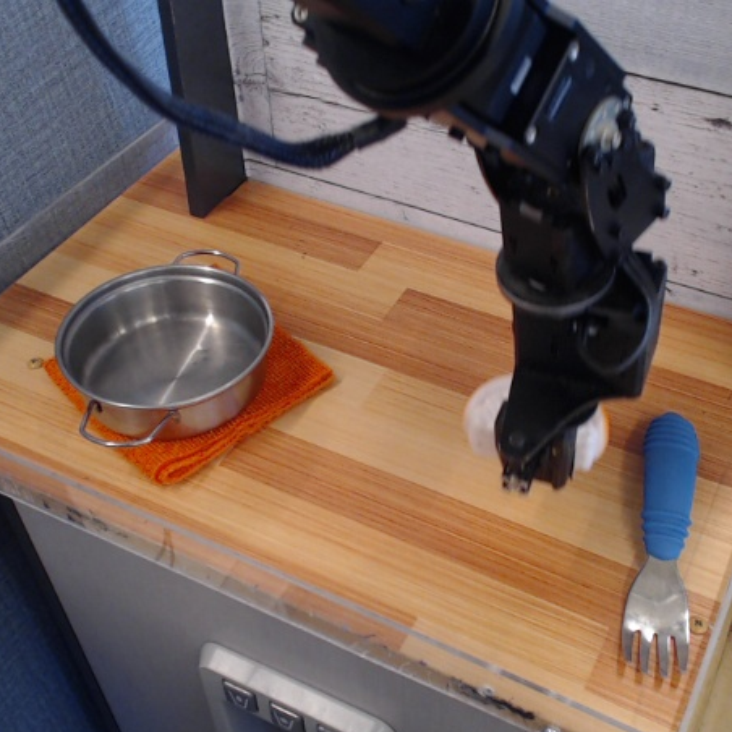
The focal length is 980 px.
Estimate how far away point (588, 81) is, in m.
0.251
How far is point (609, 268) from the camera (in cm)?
32.8
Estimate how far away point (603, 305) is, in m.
0.322
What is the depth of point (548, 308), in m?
0.322
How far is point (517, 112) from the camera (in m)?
0.245
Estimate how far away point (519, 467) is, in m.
0.358
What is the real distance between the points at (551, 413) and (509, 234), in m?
0.070
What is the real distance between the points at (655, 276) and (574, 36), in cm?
10.8
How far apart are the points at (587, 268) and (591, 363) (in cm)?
4.0
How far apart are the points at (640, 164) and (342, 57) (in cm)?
11.6
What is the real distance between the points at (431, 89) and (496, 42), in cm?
1.6
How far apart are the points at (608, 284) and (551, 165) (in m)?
0.077
